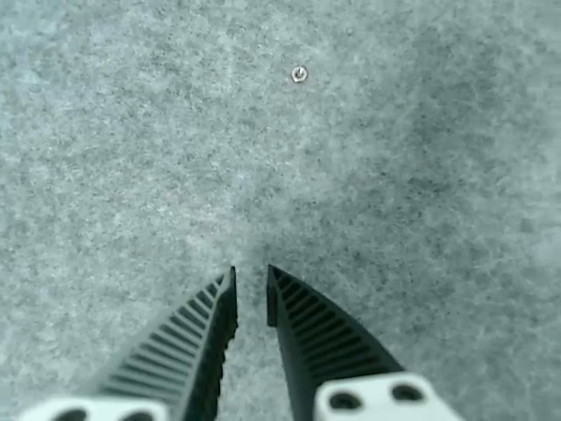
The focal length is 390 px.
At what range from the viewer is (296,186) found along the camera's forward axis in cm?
14.6

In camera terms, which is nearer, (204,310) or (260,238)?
(204,310)

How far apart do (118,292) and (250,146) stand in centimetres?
7.1

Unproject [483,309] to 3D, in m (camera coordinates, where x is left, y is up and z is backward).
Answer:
(-0.077, -0.037, -0.149)

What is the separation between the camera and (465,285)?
0.149 m

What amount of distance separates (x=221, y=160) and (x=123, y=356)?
0.255 feet

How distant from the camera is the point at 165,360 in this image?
0.086 m

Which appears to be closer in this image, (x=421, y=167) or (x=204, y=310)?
(x=204, y=310)

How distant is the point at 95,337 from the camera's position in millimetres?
144

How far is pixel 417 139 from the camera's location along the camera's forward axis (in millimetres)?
148

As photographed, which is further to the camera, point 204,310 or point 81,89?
point 81,89

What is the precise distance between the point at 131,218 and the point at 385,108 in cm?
10.2

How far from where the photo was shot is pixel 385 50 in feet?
0.485

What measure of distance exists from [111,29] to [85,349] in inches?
4.57

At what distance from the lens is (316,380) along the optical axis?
8.1 centimetres

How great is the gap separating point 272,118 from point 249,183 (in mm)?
25

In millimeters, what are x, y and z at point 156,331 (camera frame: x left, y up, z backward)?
(29, -29, -94)

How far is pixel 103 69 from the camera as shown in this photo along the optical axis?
0.471 feet

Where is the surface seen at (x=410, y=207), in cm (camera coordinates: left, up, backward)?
(-4.9, 0.1, -14.8)

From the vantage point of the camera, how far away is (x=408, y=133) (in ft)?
0.486

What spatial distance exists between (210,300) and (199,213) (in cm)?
4.4
